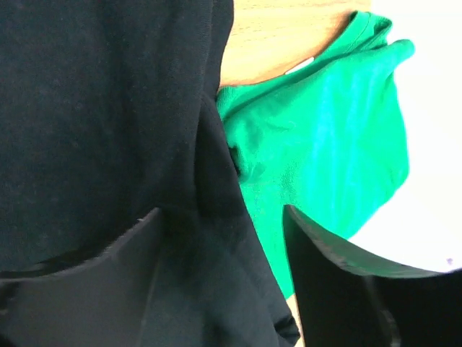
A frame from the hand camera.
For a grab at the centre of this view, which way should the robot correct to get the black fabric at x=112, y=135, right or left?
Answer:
left
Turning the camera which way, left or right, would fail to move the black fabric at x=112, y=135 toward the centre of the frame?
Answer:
right
